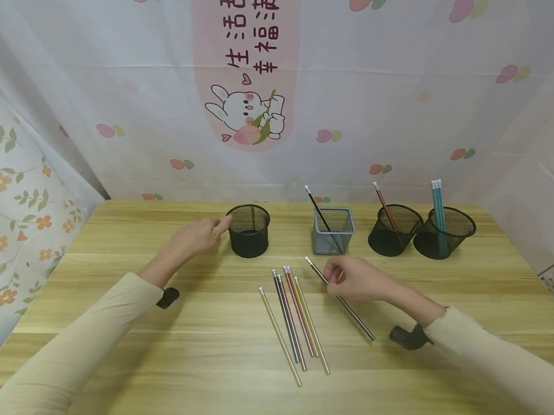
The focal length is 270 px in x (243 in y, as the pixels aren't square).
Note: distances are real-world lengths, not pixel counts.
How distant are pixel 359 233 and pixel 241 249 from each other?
28.2cm

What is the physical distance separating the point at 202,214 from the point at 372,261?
412mm

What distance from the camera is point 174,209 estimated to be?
2.210 ft

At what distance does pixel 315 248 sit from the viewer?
0.60 m

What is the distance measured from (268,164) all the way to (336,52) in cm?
27.0

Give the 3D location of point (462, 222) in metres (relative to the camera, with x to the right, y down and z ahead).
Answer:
(0.383, 0.035, 0.551)

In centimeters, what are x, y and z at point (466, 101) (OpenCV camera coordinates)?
(34.9, -21.6, 49.4)

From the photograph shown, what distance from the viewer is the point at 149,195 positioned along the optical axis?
0.69 metres

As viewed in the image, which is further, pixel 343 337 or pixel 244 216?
pixel 244 216

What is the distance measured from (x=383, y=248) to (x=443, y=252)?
127 mm

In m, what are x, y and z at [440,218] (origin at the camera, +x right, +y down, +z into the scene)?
(0.347, 0.026, 0.568)

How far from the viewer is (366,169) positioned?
24.44 inches

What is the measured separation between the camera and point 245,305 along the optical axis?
50.9cm

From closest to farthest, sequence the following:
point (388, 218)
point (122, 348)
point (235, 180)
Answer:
point (122, 348) < point (388, 218) < point (235, 180)

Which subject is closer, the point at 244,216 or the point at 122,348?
the point at 122,348

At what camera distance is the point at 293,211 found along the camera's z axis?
68.7cm

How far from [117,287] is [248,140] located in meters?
0.37

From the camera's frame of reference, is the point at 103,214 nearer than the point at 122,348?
No

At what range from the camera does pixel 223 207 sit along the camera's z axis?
0.69 m

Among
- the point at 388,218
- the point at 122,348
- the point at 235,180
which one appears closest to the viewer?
the point at 122,348

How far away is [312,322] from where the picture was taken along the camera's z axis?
485mm

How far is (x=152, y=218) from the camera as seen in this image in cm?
65.1

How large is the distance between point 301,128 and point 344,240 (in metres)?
0.29
